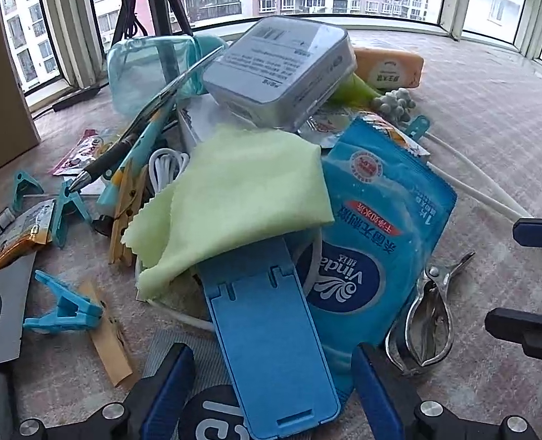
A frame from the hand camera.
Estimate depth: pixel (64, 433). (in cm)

5.7

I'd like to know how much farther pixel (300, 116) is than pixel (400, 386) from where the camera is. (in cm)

6.9

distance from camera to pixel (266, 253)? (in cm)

11.7

